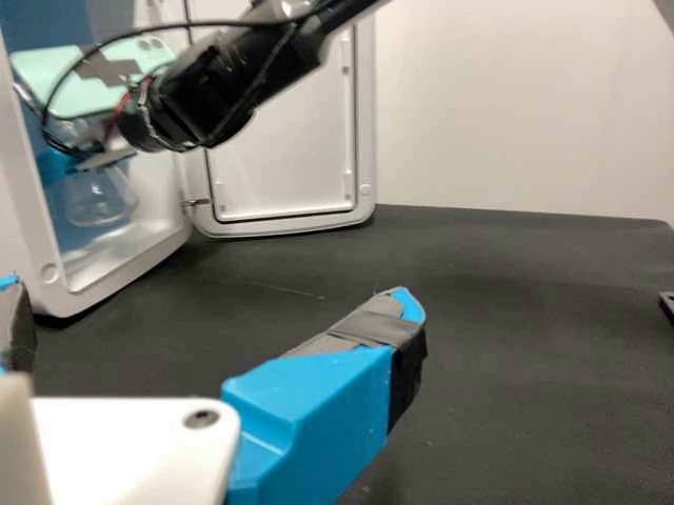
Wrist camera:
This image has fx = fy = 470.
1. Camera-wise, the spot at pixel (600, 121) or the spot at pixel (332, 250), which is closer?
The spot at pixel (332, 250)
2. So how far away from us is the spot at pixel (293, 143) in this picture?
~55.1 cm
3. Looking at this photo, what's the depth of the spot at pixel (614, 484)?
~27.1 cm
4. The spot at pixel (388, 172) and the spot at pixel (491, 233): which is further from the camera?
The spot at pixel (388, 172)
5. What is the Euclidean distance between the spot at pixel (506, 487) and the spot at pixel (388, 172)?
~52.9 cm
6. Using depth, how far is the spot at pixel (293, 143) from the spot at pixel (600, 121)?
~43.1 cm
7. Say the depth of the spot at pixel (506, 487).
~26.7 cm
